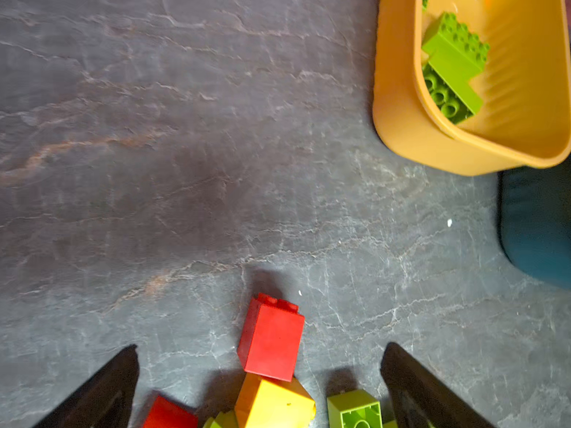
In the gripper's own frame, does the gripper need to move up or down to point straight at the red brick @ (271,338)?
down
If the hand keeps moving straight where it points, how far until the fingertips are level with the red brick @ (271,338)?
0.047 meters
